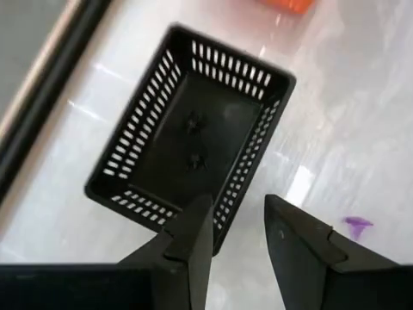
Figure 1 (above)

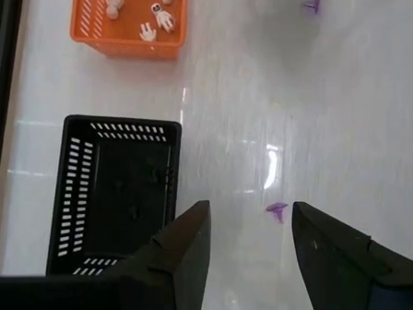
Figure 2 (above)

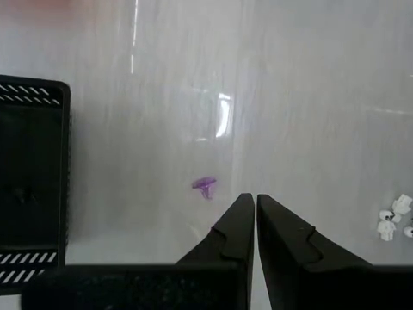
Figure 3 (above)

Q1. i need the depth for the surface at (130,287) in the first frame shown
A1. About 3.6 centimeters from the camera.

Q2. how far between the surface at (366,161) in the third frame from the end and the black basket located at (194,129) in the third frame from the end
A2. Around 16.8 centimeters.

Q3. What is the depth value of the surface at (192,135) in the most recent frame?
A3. It's roughly 28.0 centimeters from the lens.

